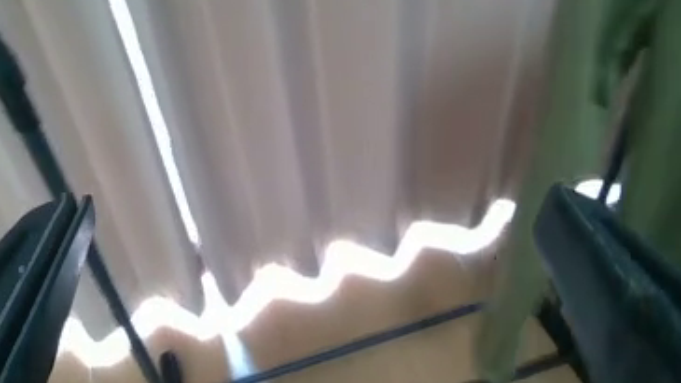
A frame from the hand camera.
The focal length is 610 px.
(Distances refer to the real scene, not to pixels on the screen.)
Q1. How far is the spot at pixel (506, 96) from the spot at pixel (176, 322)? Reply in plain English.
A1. The distance separating the spot at pixel (506, 96) and the spot at pixel (176, 322) is roughly 2.6 ft.

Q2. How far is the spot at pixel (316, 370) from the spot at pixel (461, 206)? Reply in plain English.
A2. The distance separating the spot at pixel (316, 370) and the spot at pixel (461, 206) is roughly 1.5 ft.

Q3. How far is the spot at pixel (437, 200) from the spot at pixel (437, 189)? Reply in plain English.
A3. The distance separating the spot at pixel (437, 200) and the spot at pixel (437, 189) is roughly 0.1 ft.

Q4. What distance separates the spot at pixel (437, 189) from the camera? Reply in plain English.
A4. From the lens, the spot at pixel (437, 189) is about 4.2 ft away.

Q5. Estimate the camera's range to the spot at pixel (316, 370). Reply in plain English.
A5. In camera coordinates, the spot at pixel (316, 370) has a depth of 3.9 ft.

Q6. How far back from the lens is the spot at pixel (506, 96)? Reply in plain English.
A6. From where the picture was taken, the spot at pixel (506, 96) is about 3.8 ft away.

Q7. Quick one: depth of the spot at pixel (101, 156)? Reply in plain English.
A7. The image puts the spot at pixel (101, 156) at a depth of 3.1 ft.

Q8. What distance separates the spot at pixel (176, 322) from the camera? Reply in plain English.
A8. The spot at pixel (176, 322) is at a depth of 4.1 ft.

